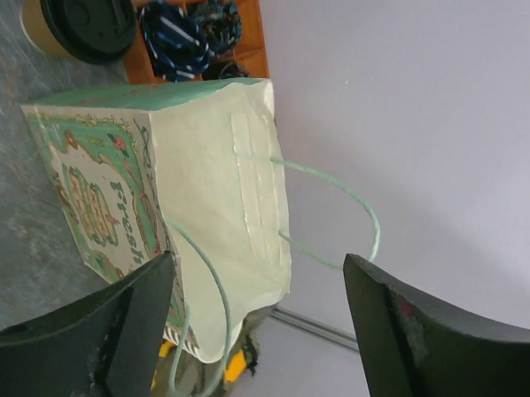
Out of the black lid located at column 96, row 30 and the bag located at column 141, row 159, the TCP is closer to the bag.
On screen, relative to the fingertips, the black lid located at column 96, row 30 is higher.
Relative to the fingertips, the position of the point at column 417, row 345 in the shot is lower.
